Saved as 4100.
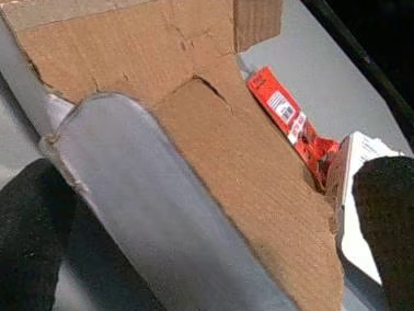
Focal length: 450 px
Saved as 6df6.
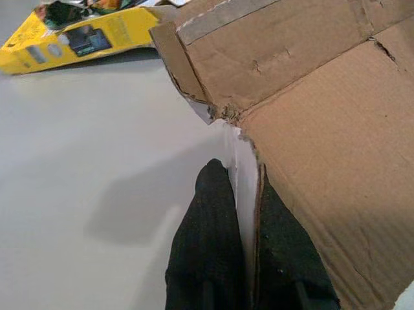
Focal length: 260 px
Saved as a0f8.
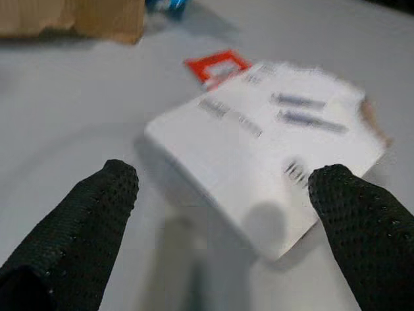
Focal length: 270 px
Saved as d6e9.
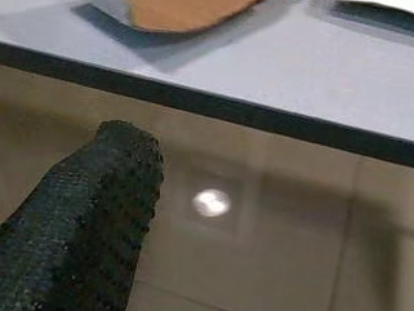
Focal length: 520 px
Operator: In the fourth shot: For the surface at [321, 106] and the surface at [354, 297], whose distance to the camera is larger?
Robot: Between the surface at [321, 106] and the surface at [354, 297], the greater distance from the camera belongs to the surface at [354, 297].
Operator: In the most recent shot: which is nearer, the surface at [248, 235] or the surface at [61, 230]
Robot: Between the surface at [248, 235] and the surface at [61, 230], the one closer to the camera is the surface at [61, 230].
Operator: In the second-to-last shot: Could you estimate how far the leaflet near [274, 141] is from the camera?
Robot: The camera's distance to the leaflet near [274, 141] comes out to 14.5 cm.
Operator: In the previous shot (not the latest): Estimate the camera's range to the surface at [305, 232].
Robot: The surface at [305, 232] has a depth from the camera of 12.5 cm.
